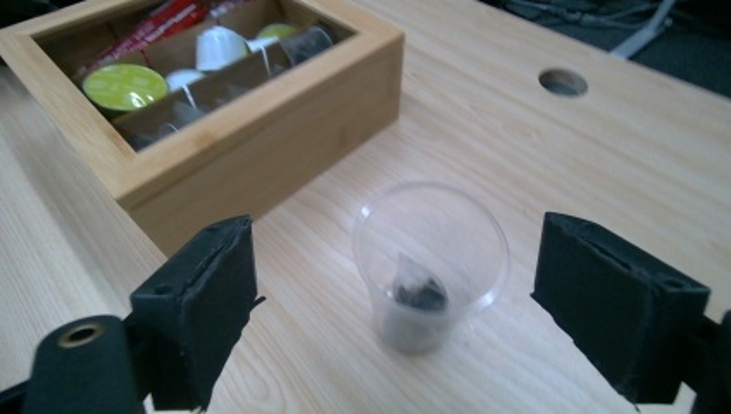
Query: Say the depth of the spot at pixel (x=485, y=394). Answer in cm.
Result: about 21.8 cm
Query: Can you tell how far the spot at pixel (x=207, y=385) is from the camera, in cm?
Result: about 6.8 cm
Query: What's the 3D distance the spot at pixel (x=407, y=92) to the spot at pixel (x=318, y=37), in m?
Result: about 0.113 m
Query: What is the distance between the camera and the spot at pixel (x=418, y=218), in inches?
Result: about 8.4 in
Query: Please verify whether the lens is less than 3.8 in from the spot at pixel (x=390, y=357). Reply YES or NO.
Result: NO
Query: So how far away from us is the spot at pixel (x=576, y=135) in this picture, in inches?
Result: about 13.5 in
